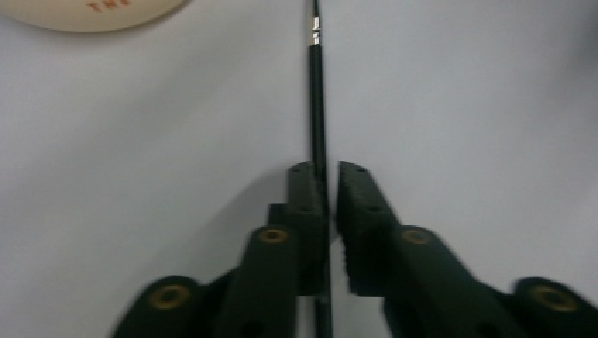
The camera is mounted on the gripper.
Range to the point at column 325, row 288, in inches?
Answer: around 4.0in
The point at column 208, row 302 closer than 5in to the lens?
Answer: yes
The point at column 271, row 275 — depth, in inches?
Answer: around 2.3in
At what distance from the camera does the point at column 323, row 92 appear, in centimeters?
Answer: around 12.3cm
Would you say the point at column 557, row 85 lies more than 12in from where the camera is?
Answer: no
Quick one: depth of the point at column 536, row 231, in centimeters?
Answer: around 12.1cm
